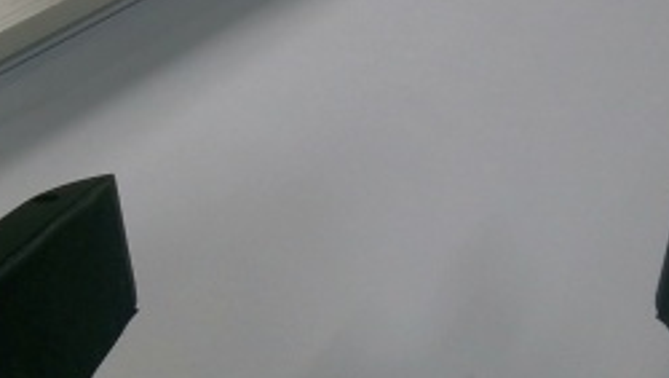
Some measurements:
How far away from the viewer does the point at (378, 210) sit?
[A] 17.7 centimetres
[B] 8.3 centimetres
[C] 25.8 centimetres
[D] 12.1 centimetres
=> A
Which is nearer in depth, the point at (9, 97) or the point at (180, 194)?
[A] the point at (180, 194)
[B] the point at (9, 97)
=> A
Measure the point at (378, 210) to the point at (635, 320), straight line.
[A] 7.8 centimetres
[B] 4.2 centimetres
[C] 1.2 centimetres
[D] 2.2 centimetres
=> A
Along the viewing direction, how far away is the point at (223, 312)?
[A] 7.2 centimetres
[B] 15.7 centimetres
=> B
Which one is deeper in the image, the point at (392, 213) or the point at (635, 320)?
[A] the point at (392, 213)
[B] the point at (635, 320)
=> A
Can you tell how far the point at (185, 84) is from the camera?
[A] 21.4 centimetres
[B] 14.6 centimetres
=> A
